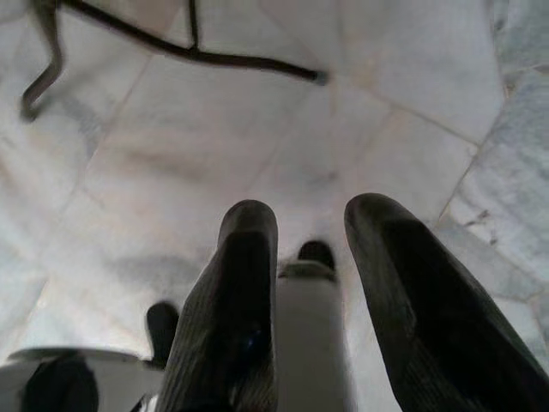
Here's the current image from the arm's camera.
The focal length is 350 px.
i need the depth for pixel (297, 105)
Roughly 64.8 centimetres

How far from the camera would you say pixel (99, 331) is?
Roughly 67.7 centimetres

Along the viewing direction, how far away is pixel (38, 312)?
Roughly 70.2 centimetres

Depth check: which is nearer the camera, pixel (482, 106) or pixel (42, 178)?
Pixel (482, 106)

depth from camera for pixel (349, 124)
Roughly 63.4 centimetres

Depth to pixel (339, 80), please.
Roughly 64.1 centimetres

